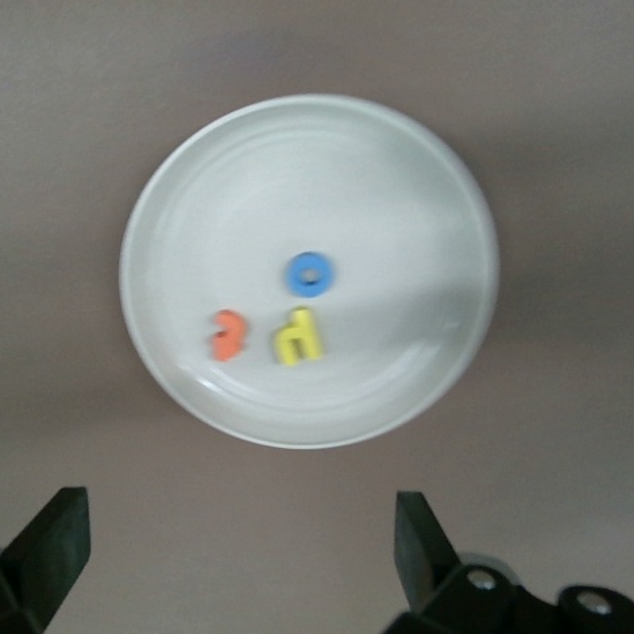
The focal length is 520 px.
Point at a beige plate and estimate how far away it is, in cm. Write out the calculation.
Location: (439, 190)
Endpoints: (119, 271), (498, 271)
Apparent size = 498 - 119 = 379 px
Physical size: about 20.1 cm
Distance = focal length * physical size / apparent size = 520 * 20.1 / 379 = 27.6 cm
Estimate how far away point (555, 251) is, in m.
0.296
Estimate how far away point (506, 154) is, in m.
0.277
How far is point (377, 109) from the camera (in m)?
0.247
